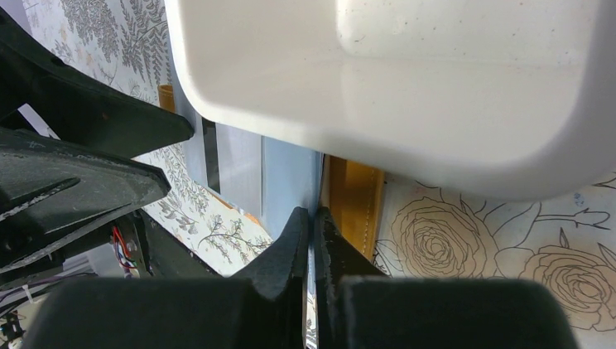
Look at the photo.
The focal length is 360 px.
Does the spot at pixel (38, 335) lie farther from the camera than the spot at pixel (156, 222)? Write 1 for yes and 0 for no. 0
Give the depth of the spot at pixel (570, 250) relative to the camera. I'd estimate 10 cm.
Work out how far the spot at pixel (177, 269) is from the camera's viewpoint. I'd estimate 35 cm.
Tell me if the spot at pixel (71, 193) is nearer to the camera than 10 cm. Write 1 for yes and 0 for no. 0
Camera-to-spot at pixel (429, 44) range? The spot at pixel (429, 44) sits about 11 cm away.
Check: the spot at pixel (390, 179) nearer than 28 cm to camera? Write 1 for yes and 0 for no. 1
